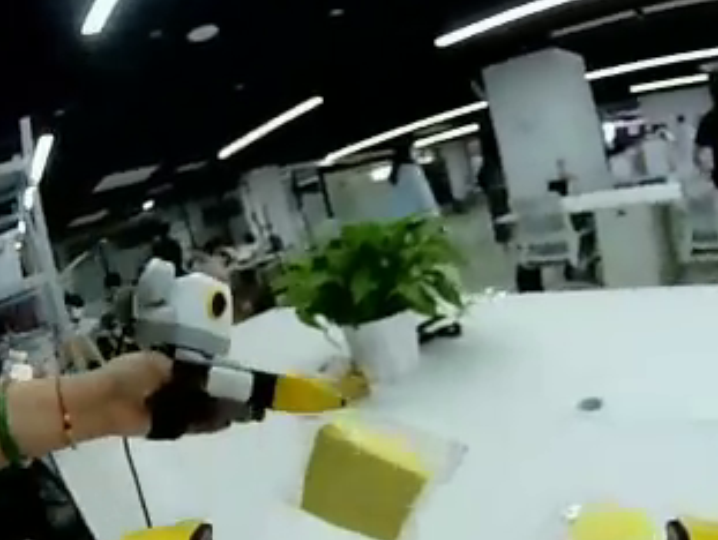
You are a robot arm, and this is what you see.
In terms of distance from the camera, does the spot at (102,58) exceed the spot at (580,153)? no
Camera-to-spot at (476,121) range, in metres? 5.81
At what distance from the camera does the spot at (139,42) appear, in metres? 3.26
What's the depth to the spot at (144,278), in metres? 0.38
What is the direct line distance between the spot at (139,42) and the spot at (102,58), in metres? 0.34
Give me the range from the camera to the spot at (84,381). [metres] 0.35
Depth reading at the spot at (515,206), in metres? 3.73
